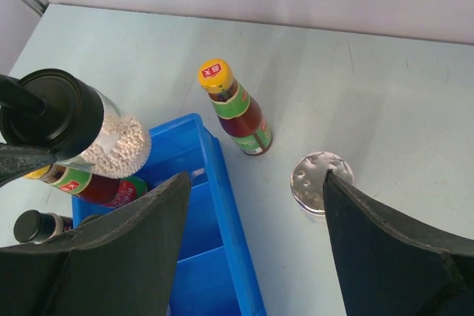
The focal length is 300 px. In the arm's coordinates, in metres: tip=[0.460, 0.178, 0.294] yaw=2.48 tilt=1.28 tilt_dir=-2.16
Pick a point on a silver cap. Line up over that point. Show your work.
Silver cap: pixel (321, 161)
Spot straight below the gripper: (305, 236)
Error right in the image ≈ 0.031 m
Error up in the image ≈ 0.052 m
Image right, in the arm's axes = (cos(yaw), sin(yaw)) = (cos(2.48), sin(2.48)) = (-0.789, 0.614)
Image up, in the arm's axes = (-sin(yaw), cos(yaw)) = (-0.614, -0.789)
Move = error right * image right + error up * image up = 0.031 * (-0.789, 0.614) + 0.052 * (-0.614, -0.789) = (-0.056, -0.022) m
New position = tip + move = (0.460, 0.178) + (-0.056, -0.022) = (0.404, 0.156) m
Length of the move = sqrt((-0.056)^2 + (-0.022)^2) = 0.060 m
Lined up before the move (within 0.02 m)? 0.060 >= 0.02, so no
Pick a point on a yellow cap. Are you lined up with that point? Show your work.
Yellow cap: pixel (215, 74)
Spot straight below the gripper: (305, 236)
Error right in the image ≈ -0.059 m
Error up in the image ≈ 0.130 m
Image right, in the arm's axes = (cos(yaw), sin(yaw)) = (cos(2.48), sin(2.48)) = (-0.789, 0.614)
Image up, in the arm's axes = (-sin(yaw), cos(yaw)) = (-0.614, -0.789)
Move = error right * image right + error up * image up = -0.059 * (-0.789, 0.614) + 0.130 * (-0.614, -0.789) = (-0.033, -0.139) m
New position = tip + move = (0.460, 0.178) + (-0.033, -0.139) = (0.427, 0.039) m
Length of the move = sqrt((-0.033)^2 + (-0.139)^2) = 0.143 m
Lined up (within 0.02 m)? 0.143 >= 0.02, so no
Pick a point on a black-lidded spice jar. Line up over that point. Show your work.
Black-lidded spice jar: pixel (37, 226)
Spot straight below the gripper: (305, 236)
Error right in the image ≈ -0.322 m
Error up in the image ≈ 0.009 m
Image right, in the arm's axes = (cos(yaw), sin(yaw)) = (cos(2.48), sin(2.48)) = (-0.789, 0.614)
Image up, in the arm's axes = (-sin(yaw), cos(yaw)) = (-0.614, -0.789)
Move = error right * image right + error up * image up = -0.322 * (-0.789, 0.614) + 0.009 * (-0.614, -0.789) = (0.249, -0.205) m
New position = tip + move = (0.460, 0.178) + (0.249, -0.205) = (0.709, -0.027) m
Length of the move = sqrt(0.249^2 + (-0.205)^2) = 0.323 m
Lined up before the move (within 0.02 m)? 0.323 >= 0.02, so no
